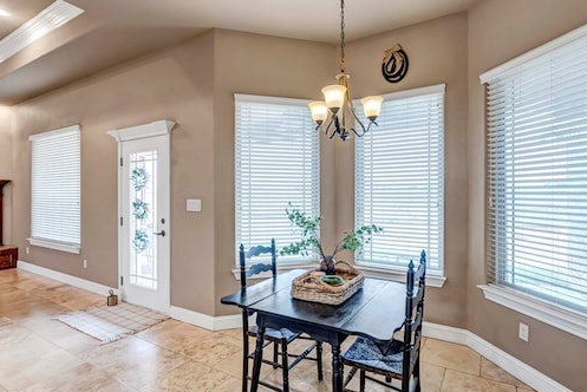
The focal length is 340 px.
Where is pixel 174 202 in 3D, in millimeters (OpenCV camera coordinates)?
(-1327, 74, 3945)

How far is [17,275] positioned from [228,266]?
15.5ft

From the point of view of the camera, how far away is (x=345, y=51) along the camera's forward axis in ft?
12.3

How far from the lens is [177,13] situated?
3.27m

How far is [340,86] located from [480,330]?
2.43 m

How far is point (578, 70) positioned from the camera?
2091mm

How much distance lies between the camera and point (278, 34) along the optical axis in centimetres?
362

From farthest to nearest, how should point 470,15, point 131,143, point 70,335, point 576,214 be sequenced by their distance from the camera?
1. point 131,143
2. point 70,335
3. point 470,15
4. point 576,214

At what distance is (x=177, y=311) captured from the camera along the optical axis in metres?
3.91

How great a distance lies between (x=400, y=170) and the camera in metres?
3.37

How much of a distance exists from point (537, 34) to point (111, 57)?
4475mm

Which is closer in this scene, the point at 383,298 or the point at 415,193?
the point at 383,298

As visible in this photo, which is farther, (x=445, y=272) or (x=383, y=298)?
(x=445, y=272)

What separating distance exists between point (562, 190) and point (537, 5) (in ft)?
4.44

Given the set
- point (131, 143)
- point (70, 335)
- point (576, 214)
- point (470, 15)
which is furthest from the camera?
point (131, 143)

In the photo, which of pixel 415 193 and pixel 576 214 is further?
pixel 415 193

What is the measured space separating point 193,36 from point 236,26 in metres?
0.55

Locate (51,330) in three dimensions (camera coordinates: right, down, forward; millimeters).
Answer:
(-2469, 1378, 3682)

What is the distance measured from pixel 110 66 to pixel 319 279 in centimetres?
419

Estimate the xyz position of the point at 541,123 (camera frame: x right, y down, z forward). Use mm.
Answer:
(1795, -524, 2346)

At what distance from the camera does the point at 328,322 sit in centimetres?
175

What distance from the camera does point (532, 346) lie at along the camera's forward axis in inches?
93.3

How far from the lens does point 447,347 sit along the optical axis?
302 centimetres
